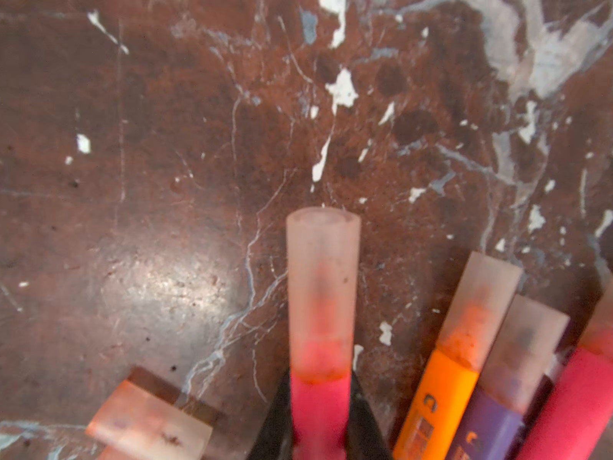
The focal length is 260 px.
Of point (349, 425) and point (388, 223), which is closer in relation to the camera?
point (349, 425)

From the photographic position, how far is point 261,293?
0.092 m

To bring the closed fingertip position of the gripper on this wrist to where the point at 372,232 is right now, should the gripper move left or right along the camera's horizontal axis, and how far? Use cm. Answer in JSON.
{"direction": "right", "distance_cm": 2.1}

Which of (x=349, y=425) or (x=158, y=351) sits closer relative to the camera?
(x=349, y=425)

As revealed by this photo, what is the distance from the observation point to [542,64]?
8.4cm

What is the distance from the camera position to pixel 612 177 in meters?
0.091

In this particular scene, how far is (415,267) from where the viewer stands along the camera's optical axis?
9.3cm

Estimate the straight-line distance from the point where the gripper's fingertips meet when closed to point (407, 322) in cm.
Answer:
4.0

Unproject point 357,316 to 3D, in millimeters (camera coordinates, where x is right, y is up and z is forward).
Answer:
(19, -30, 94)

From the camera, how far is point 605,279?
0.315ft

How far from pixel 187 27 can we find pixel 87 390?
120 millimetres

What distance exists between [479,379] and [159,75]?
0.487 feet

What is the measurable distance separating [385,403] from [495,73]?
118 millimetres

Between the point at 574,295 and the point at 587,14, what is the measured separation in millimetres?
92

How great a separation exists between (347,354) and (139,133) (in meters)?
0.087

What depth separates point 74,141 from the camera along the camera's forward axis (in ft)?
0.275

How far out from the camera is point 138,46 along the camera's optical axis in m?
0.081

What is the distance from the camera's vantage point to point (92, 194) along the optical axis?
0.086 m

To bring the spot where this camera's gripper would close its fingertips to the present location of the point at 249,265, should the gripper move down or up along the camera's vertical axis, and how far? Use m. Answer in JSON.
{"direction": "up", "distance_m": 0.040}

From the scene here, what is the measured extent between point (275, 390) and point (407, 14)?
0.129 m

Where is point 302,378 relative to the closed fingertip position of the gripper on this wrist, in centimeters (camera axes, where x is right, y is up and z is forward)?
(-0.3, 1.8, -3.3)

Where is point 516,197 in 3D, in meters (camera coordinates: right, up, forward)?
(0.076, 0.011, 0.090)

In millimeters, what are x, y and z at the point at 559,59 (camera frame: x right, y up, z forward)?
(85, 54, 84)

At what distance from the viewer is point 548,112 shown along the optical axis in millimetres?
87
